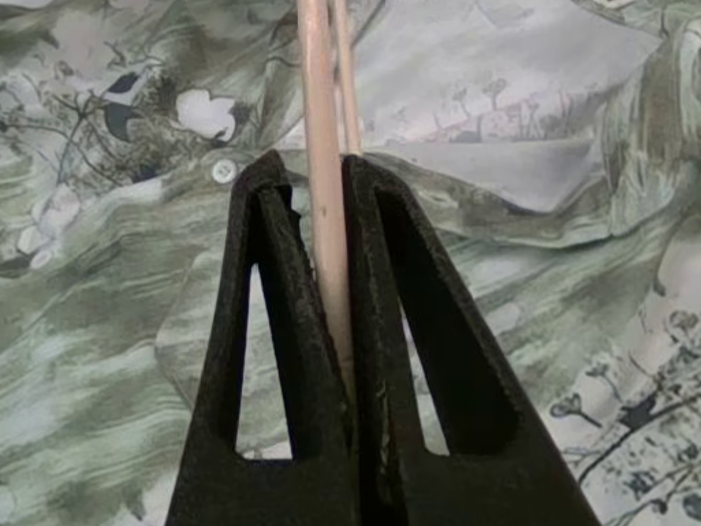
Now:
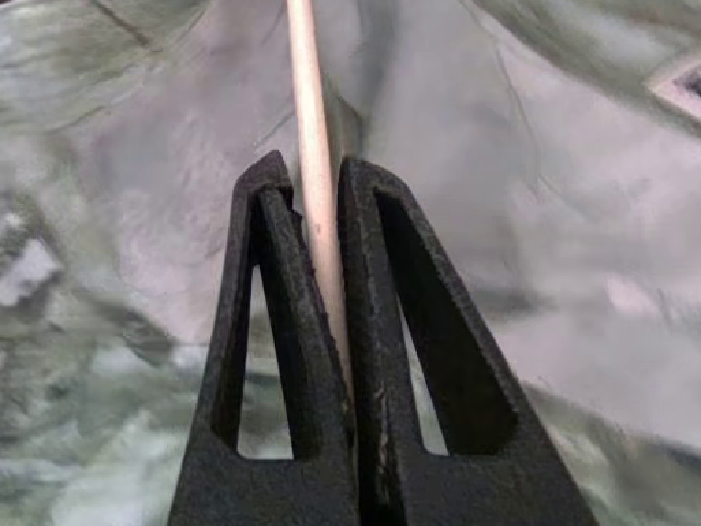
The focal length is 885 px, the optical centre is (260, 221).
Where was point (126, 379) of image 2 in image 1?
out of view
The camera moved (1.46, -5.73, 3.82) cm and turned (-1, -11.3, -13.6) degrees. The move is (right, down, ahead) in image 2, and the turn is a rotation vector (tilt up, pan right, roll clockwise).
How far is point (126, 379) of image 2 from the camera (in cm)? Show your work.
Match in image 1: out of view, so can't triangulate
Depth ≈ 40.0 cm
